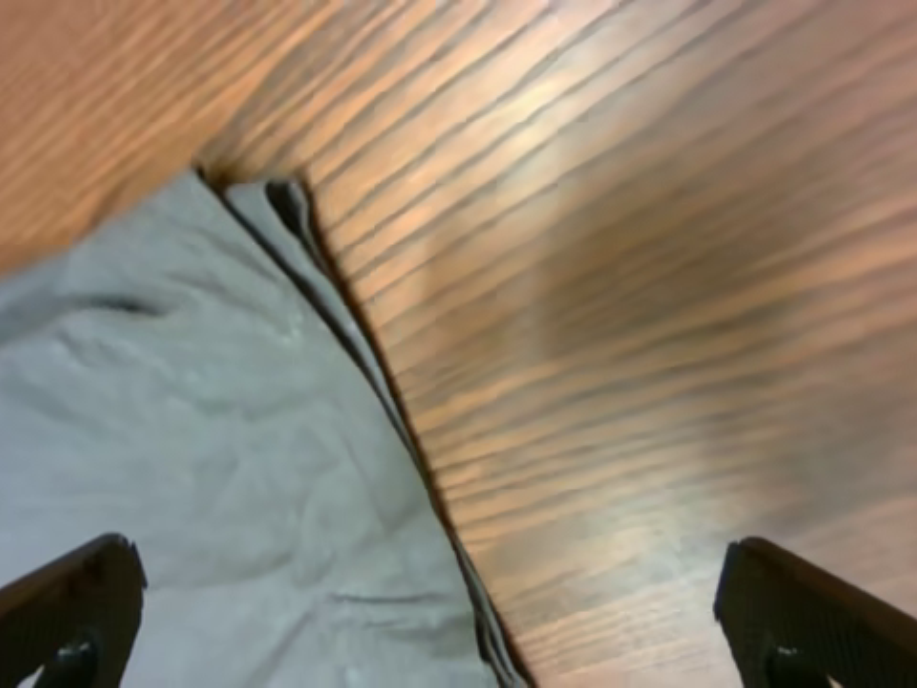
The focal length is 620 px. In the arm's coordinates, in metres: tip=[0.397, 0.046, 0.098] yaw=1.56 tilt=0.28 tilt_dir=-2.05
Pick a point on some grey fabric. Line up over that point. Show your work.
Grey fabric: pixel (144, 390)
Going straight down, the gripper lands at: (518, 353)
Error right in the image ~ -0.144 m
Error up in the image ~ -0.029 m
Image right, in the arm's axes = (cos(yaw), sin(yaw)) = (cos(1.56), sin(1.56)) = (0.011, 1.000)
Image up, in the arm's axes = (-sin(yaw), cos(yaw)) = (-1.000, 0.011)
Move = error right * image right + error up * image up = -0.144 * (0.011, 1.000) + (-0.029) * (-1.000, 0.011) = (0.027, -0.144) m
New position = tip + move = (0.397, 0.046) + (0.027, -0.144) = (0.424, -0.098) m
Distance to move = sqrt(0.027**2 + (-0.144)**2) = 0.147 m
Lined up before moving (within 0.02 m)? 0.147 >= 0.02, so no
